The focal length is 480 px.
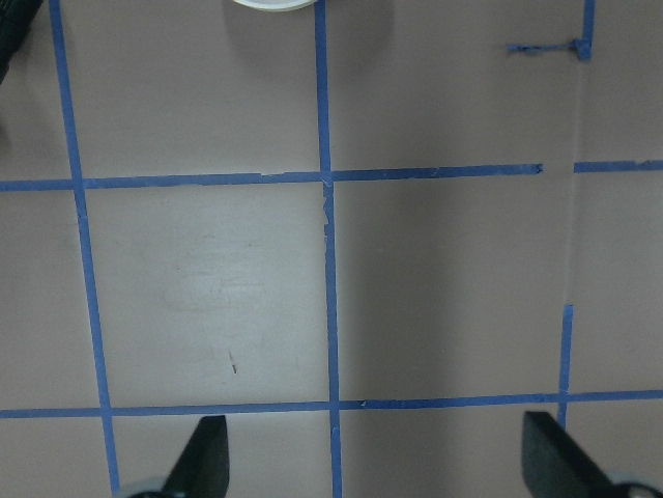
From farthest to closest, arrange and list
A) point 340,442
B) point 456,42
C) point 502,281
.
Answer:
1. point 340,442
2. point 502,281
3. point 456,42

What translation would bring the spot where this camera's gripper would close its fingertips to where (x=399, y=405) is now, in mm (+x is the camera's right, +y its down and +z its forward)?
(56, 105, 347)

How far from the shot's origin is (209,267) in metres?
0.48

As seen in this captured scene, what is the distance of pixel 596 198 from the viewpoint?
18.31 inches

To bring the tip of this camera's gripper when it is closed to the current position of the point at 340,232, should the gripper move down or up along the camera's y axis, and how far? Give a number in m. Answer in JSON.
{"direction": "up", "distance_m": 0.075}

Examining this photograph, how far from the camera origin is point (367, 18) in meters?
0.44

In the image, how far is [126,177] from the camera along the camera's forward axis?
462 mm

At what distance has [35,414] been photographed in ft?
1.67

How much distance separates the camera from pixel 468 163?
0.46 meters

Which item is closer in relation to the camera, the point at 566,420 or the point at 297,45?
the point at 297,45

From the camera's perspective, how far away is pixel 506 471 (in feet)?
1.72

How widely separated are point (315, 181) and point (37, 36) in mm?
285

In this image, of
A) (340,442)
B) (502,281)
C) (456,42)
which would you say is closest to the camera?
(456,42)

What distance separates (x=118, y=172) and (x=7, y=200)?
4.47 inches

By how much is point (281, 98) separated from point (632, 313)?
16.18 inches

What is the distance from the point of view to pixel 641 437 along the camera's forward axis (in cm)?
51.5

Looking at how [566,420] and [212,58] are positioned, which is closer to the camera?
[212,58]

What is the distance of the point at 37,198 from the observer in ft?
1.53

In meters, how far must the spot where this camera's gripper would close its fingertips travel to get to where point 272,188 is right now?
0.33

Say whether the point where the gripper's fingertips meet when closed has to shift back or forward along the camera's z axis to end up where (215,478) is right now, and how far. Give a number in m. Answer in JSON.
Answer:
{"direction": "back", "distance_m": 0.028}

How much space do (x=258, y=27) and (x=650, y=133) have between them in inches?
14.95

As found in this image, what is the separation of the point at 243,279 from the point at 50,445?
283 mm

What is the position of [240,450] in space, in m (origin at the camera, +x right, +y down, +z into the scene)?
(-0.100, 0.215, 0.517)

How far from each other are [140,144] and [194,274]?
134mm

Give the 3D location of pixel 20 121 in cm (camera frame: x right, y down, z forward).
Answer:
(-29.6, -12.2, 45.1)

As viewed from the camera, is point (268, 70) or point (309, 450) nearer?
point (268, 70)

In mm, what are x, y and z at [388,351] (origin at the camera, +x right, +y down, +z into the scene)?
(56, 103, 496)
